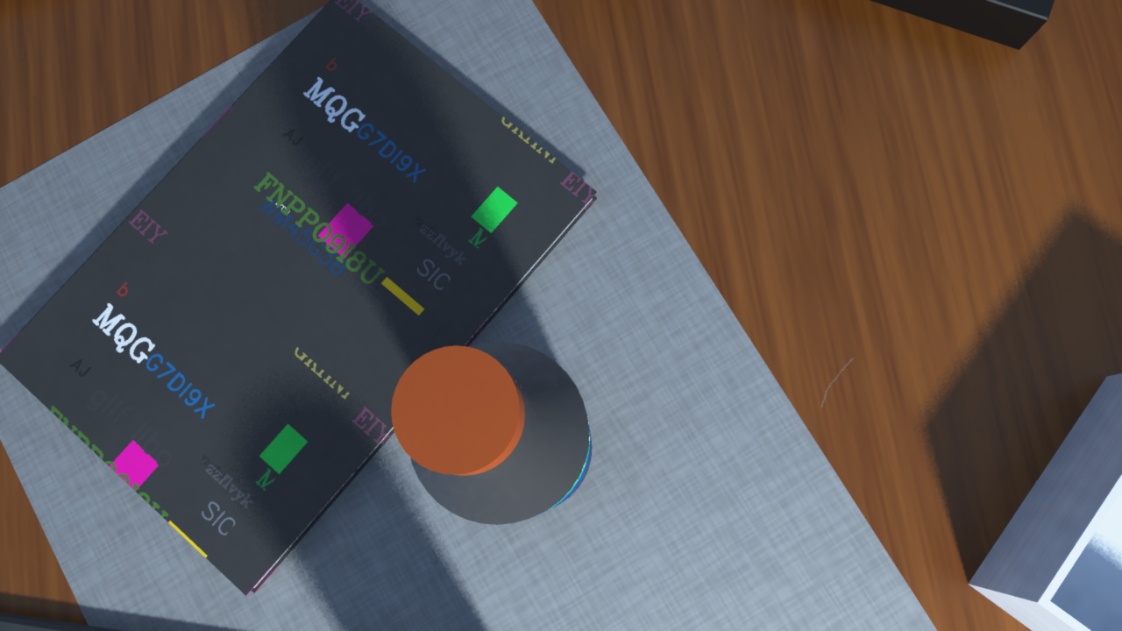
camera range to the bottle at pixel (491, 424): 220 mm
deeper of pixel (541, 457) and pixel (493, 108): pixel (493, 108)
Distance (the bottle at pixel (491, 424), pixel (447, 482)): 71 mm
